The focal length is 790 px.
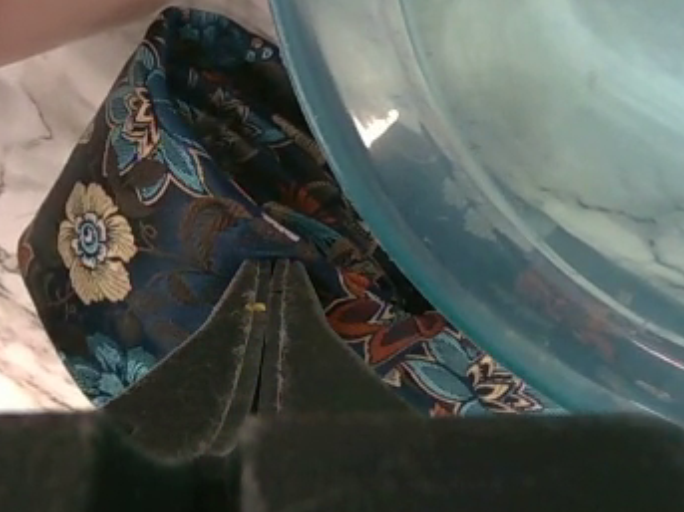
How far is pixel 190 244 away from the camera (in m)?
0.151

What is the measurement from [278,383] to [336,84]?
38 millimetres

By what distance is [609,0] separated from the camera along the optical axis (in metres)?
0.157

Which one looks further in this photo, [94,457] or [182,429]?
[182,429]

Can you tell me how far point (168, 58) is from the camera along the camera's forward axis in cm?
16.4

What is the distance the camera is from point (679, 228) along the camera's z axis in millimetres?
169

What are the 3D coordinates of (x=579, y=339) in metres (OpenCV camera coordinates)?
(0.031, 0.011, 0.106)

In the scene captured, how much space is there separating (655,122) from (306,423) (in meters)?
0.148

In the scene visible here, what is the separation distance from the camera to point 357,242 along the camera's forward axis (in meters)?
0.166

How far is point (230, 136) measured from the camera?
0.548ft

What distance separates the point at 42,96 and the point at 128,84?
2.66 inches

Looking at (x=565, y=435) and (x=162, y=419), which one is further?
(x=162, y=419)

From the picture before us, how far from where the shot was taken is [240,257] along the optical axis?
0.488 ft

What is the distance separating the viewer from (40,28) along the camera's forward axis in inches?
5.34

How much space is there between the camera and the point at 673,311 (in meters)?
0.177

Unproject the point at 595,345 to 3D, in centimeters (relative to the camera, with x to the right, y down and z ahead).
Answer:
(3.3, 1.2, 10.6)

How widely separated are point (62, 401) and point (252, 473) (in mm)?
239

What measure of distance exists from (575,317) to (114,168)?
0.312 ft

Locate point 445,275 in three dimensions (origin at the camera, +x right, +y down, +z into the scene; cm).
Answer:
(1.4, 0.2, 10.5)

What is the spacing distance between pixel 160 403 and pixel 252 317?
0.103 feet

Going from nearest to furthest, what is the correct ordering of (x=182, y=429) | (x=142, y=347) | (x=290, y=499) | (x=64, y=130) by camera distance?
1. (x=290, y=499)
2. (x=182, y=429)
3. (x=142, y=347)
4. (x=64, y=130)

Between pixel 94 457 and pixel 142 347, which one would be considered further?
pixel 142 347

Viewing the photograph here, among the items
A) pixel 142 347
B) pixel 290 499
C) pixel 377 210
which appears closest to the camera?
pixel 290 499
